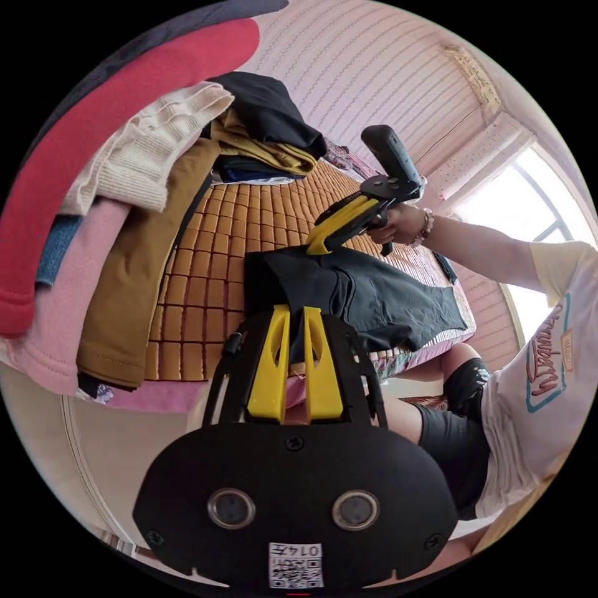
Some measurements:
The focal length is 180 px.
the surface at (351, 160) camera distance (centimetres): 80.3
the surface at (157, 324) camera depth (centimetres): 14.7
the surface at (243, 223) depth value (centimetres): 25.6
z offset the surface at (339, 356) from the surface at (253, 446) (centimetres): 4.0
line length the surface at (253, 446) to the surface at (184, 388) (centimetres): 14.4
